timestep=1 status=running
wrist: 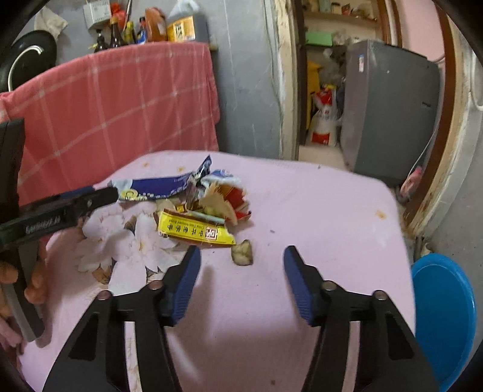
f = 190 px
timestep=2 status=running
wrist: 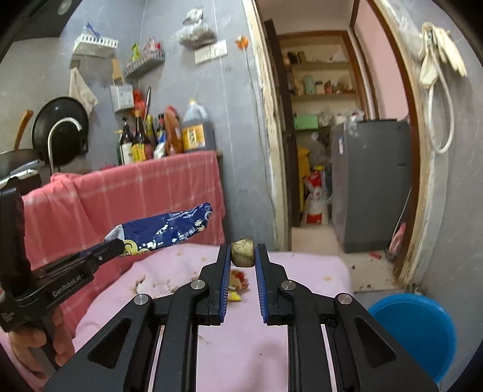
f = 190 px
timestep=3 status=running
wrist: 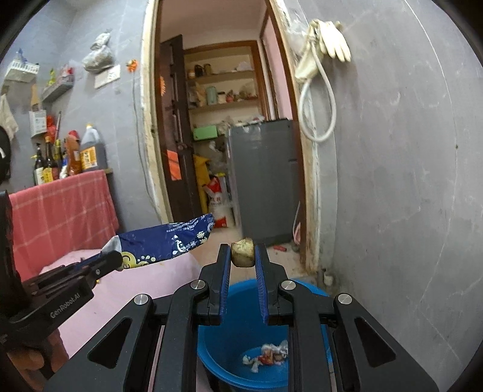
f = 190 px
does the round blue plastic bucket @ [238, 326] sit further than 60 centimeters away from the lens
No
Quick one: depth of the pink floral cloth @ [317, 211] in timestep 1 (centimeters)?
17.3 centimeters
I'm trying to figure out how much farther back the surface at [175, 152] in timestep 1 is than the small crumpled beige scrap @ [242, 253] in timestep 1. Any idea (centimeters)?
17.7 centimeters
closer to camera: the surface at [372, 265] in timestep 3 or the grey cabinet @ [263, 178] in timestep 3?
The surface at [372, 265] in timestep 3
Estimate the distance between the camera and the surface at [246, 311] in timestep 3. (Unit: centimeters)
39.2 centimeters
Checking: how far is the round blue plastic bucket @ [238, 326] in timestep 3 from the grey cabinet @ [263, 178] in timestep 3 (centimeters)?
91.3 centimeters
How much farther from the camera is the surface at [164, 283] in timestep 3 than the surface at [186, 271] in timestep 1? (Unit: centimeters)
19.8 centimeters
